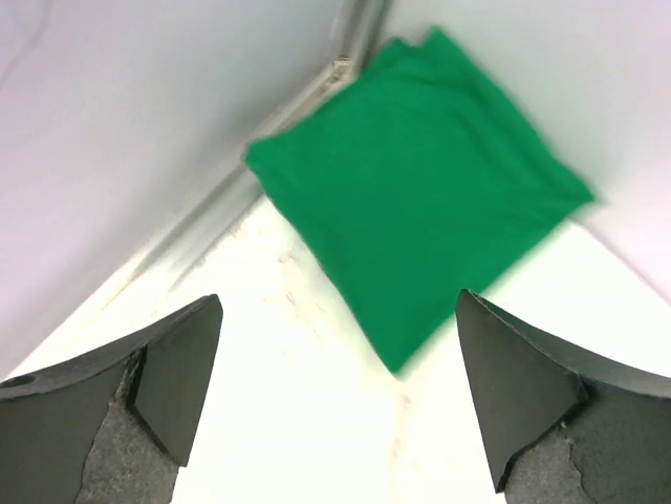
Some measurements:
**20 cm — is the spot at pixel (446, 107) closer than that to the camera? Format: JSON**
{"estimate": false}

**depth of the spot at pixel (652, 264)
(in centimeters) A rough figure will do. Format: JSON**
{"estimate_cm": 37}

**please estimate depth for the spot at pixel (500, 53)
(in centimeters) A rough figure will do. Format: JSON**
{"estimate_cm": 31}

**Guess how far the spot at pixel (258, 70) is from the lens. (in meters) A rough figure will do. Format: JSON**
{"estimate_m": 0.28}

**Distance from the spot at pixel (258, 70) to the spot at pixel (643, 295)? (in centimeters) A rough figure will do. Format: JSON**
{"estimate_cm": 40}

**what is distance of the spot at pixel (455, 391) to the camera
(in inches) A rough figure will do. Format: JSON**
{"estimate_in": 13}

